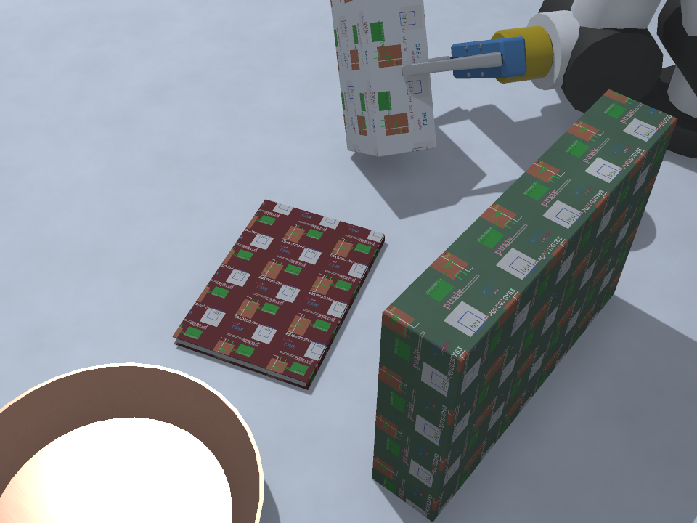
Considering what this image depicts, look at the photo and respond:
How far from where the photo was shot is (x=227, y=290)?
81.7 cm

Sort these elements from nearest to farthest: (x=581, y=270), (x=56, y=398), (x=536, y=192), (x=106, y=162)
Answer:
1. (x=536, y=192)
2. (x=581, y=270)
3. (x=56, y=398)
4. (x=106, y=162)

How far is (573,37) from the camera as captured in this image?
3.015 feet

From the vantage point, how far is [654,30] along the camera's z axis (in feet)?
3.761

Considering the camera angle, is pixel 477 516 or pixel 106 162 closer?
pixel 477 516

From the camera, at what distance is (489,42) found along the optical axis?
89.5 centimetres

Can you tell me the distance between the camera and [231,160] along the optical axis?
3.151ft

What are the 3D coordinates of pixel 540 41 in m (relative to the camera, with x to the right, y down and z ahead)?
(0.205, -0.235, 0.924)

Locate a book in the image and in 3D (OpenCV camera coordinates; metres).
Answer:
(282, 293), at (-0.063, 0.030, 0.815)

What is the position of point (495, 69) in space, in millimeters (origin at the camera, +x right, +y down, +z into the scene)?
(152, -198, 892)

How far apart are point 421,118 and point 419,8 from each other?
0.108m

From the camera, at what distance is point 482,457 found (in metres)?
0.705

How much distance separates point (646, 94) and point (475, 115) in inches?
7.54

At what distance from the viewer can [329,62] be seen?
108.8 cm

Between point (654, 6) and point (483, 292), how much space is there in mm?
494

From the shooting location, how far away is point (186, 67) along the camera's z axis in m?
1.078

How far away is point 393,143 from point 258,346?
0.252 metres

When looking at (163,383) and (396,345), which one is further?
(163,383)
